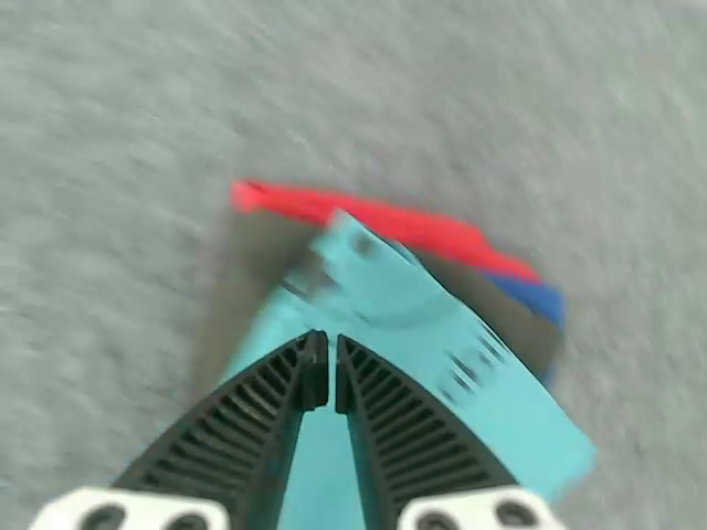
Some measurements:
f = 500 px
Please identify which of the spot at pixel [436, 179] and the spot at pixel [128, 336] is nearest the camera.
Checking the spot at pixel [436, 179] against the spot at pixel [128, 336], the one with less depth is the spot at pixel [128, 336].
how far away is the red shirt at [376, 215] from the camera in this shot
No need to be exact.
Seen from the camera, the red shirt at [376, 215] lies at a depth of 294 millimeters.
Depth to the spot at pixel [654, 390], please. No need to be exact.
The range from the camera to the spot at pixel [654, 390] is 368 millimeters.
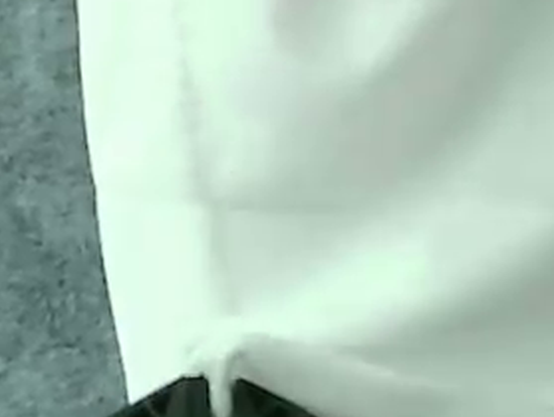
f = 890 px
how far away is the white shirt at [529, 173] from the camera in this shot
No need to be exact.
Seen from the camera, the white shirt at [529, 173] lies at a depth of 126 millimeters.
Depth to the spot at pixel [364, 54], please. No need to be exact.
The range from the camera to the spot at pixel [364, 54] is 127 millimeters.
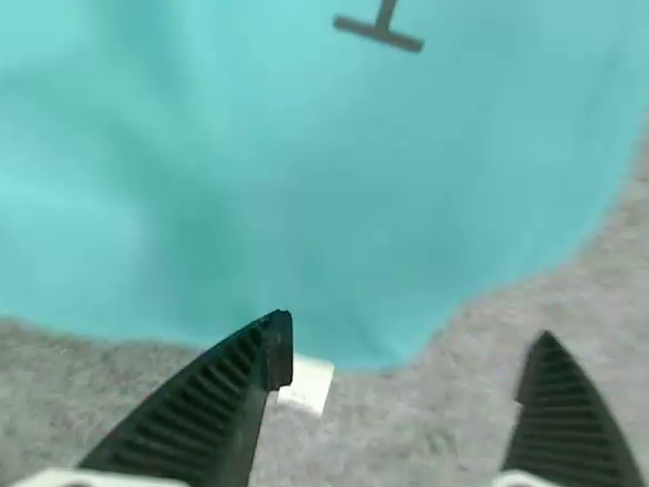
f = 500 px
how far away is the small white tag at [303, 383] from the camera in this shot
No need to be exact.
Seen from the camera, the small white tag at [303, 383] lies at a depth of 227 millimeters.
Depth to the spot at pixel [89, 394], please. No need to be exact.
The range from the camera to the spot at pixel [89, 394] is 214 millimeters.
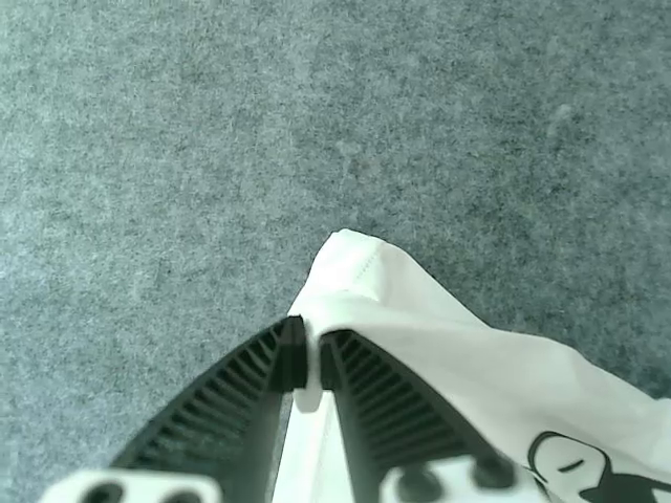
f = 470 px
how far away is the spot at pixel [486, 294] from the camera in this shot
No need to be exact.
Seen from the camera, the spot at pixel [486, 294] lies at a depth of 210 millimeters.
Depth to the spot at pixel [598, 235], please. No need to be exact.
The range from the camera to the spot at pixel [598, 235] is 211 millimeters.
